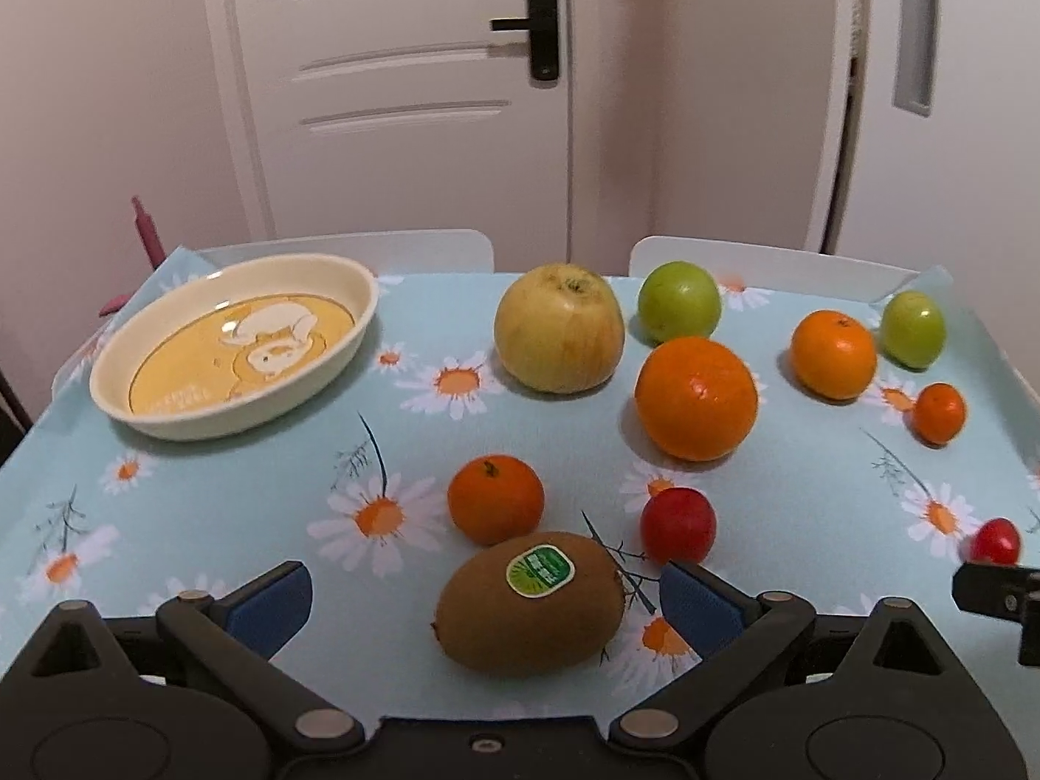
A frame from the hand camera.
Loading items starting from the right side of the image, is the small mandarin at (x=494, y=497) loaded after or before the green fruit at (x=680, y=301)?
after

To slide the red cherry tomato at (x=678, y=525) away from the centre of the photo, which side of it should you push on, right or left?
left

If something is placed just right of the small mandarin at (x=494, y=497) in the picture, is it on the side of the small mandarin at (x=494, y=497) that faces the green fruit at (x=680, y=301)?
yes

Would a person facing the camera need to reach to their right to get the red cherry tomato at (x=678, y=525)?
no

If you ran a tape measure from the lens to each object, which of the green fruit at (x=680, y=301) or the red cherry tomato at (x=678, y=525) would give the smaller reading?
the red cherry tomato

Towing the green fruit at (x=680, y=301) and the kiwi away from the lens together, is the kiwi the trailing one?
yes

